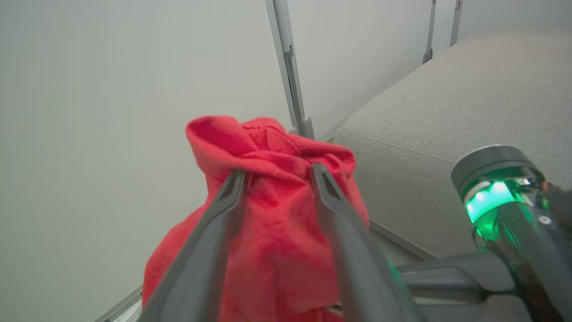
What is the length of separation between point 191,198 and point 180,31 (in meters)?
0.428

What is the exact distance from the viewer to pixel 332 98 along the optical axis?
2.958 feet

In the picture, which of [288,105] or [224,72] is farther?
[288,105]

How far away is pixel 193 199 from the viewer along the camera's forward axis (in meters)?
0.626

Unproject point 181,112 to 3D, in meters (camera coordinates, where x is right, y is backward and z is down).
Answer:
(-0.255, -0.533, -0.100)

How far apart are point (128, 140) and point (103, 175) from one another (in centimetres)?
9.3

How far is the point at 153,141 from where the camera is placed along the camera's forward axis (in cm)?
51.1

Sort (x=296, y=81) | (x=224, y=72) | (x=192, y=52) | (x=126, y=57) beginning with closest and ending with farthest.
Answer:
(x=126, y=57)
(x=192, y=52)
(x=224, y=72)
(x=296, y=81)

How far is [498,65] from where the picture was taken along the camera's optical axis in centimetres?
54.2

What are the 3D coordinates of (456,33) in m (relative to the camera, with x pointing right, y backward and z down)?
(0.968, -1.196, -0.682)

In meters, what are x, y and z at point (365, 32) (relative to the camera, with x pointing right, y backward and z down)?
(0.332, -0.897, -0.501)

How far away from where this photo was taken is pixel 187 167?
23.01 inches

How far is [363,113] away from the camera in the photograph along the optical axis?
1.824 ft

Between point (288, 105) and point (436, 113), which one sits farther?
point (288, 105)

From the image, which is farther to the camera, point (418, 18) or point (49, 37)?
point (418, 18)

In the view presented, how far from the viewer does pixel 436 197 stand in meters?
0.381

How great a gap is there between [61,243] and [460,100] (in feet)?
2.984

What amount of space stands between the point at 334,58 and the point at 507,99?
21.63 inches

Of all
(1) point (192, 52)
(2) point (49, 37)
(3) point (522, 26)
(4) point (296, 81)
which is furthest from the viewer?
(3) point (522, 26)

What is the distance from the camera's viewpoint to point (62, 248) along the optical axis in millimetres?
448

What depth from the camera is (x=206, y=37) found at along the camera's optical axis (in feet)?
1.694

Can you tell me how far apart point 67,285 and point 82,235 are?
137 mm

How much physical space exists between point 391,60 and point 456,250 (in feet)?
3.262
